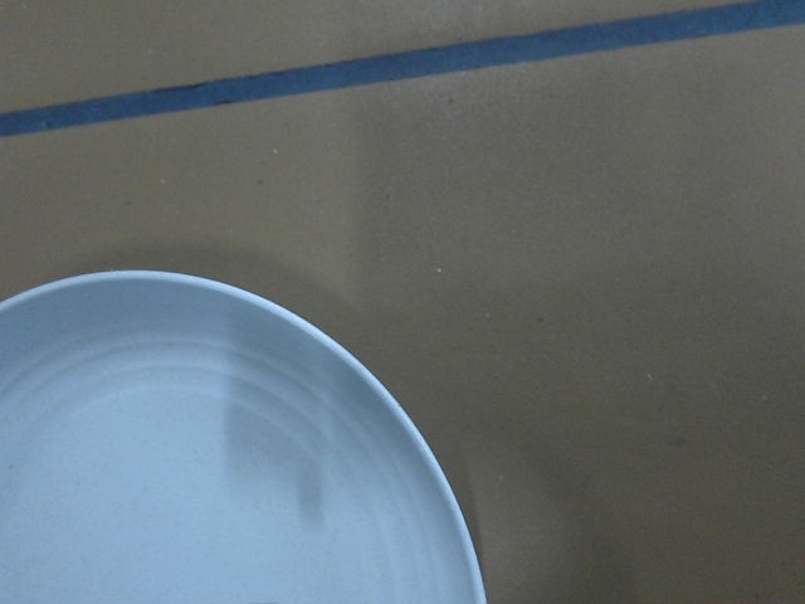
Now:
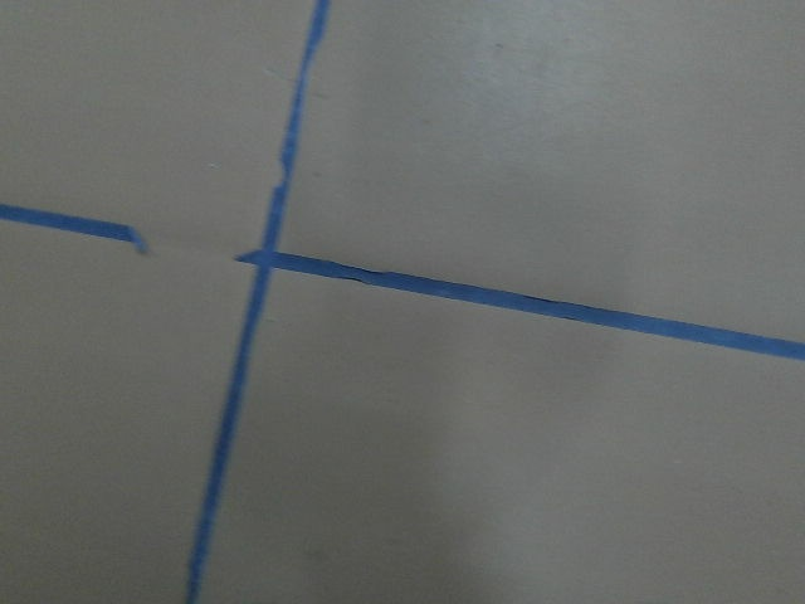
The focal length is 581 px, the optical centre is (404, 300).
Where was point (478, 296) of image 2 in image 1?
[89, 111]
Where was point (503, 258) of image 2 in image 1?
[114, 46]
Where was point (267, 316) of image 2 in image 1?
out of view
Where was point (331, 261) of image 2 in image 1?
out of view
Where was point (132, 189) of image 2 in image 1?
out of view
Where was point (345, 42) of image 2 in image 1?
out of view
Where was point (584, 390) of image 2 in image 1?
[264, 202]
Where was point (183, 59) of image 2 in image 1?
out of view
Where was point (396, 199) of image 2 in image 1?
out of view
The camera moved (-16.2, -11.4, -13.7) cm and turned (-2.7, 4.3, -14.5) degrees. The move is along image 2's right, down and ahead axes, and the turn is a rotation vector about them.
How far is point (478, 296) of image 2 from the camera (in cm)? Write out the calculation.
In image 1: (89, 111)
Lens distortion: small
Without the rotation = (89, 111) rotated by (2.7, -4.3, 14.5) degrees = (89, -12)
Parallax in x = 89 - 478 = -389 px
Pixels from centre = 89 - 404 = -315 px
Depth = (focal length · move right - pixels from centre · move ahead) / parallax = (581 · (-16.2) - (-315) · (-13.7)) / (-389) = (-9412.2 - 4315.5) / (-389) = -13727.7 / (-389) = 35.3 cm
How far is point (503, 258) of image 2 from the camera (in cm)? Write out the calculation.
In image 1: (114, 46)
Lens distortion: small
Without the rotation = (114, 46) rotated by (2.7, -4.3, 14.5) degrees = (132, -73)
Parallax in x = 132 - 503 = -371 px
Pixels from centre = 132 - 404 = -272 px
Depth = (focal length · move right - pixels from centre · move ahead) / parallax = (581 · (-16.2) - (-272) · (-13.7)) / (-371) = (-9412.2 - 3726.4) / (-371) = -13138.6 / (-371) = 35.4 cm
